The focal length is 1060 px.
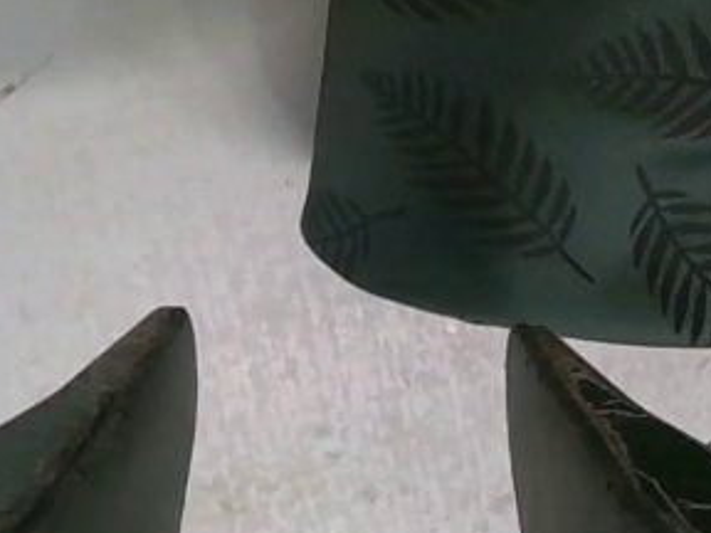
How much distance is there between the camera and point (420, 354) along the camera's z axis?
219 millimetres

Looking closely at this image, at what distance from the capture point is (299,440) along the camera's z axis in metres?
0.222

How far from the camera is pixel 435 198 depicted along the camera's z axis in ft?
0.506

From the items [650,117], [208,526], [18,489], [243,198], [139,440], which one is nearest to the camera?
[18,489]

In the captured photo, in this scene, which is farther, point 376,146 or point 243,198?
point 243,198

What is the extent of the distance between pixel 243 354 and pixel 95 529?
0.385 ft

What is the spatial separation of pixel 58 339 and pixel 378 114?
0.085m

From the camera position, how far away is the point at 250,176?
7.74 inches

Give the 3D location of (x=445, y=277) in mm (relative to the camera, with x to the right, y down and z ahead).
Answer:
(13, 2, 158)

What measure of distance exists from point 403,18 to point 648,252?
0.164 feet

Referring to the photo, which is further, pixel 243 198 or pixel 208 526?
pixel 208 526

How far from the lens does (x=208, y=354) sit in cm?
21.0

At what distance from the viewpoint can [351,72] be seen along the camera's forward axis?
0.515ft

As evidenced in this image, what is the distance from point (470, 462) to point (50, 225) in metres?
0.103

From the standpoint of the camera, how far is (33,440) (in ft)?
0.324

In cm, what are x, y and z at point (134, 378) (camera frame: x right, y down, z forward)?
(-2.4, 1.2, 11.7)

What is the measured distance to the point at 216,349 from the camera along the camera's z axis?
210mm
